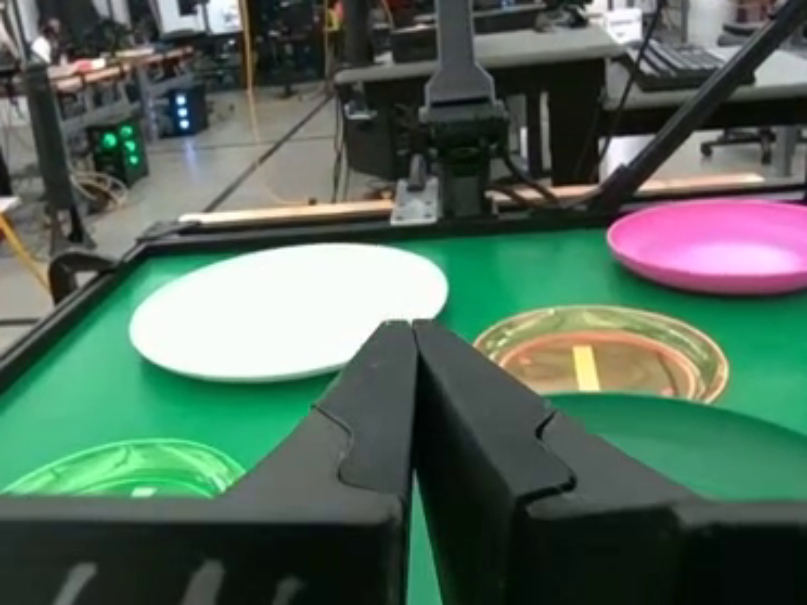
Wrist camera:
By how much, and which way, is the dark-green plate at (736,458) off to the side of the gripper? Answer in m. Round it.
0.17 right
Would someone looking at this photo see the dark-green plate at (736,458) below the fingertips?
yes
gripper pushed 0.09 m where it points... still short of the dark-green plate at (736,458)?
yes
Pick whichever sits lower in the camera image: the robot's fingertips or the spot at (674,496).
the spot at (674,496)
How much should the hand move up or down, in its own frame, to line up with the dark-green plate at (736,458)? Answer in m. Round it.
0.16 down
